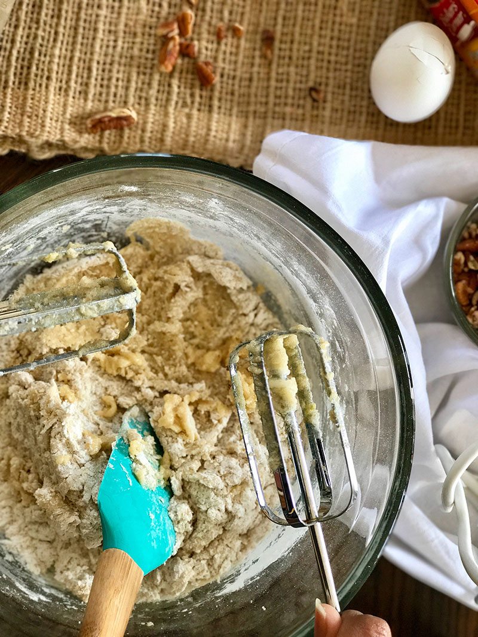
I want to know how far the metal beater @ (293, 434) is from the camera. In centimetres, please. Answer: 41.6 cm
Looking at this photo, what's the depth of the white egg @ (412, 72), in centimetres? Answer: 46.5 cm
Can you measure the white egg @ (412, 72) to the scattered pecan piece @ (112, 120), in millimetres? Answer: 164 mm
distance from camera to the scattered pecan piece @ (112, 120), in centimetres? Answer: 48.8 cm
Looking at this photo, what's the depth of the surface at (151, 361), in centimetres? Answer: 46.5 cm
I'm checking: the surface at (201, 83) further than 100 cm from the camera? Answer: no
